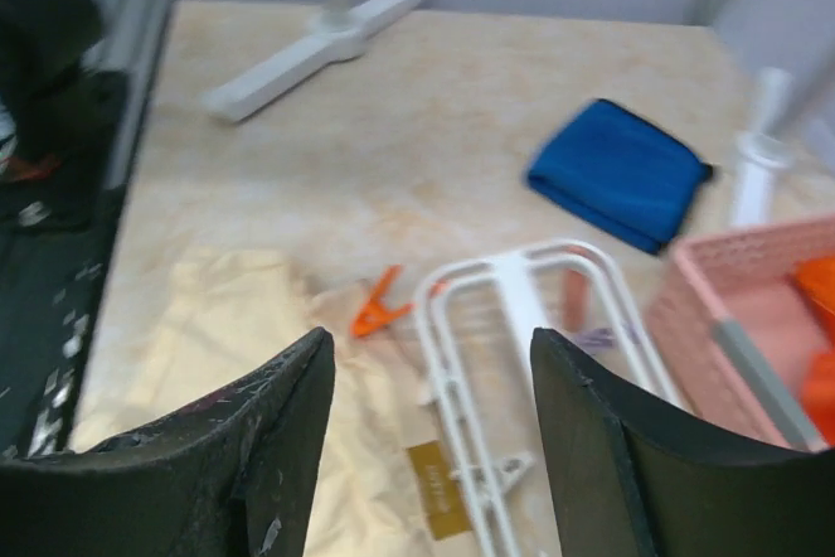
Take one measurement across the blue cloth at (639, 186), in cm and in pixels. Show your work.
Actual span ≈ 14.4 cm
Edges: (556, 134), (686, 215)
Apparent span = sqrt((686 - 556)^2 + (215 - 134)^2) = 153 px
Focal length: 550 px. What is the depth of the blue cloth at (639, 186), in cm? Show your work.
Depth = focal length * actual span / apparent span = 550 * 14.4 / 153 = 51.8 cm
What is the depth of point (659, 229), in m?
0.47
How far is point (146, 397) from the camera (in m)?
0.33
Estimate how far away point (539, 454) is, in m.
0.35
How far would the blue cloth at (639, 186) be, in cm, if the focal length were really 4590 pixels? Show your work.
Depth = focal length * actual span / apparent span = 4590 * 14.4 / 153 = 432.0 cm
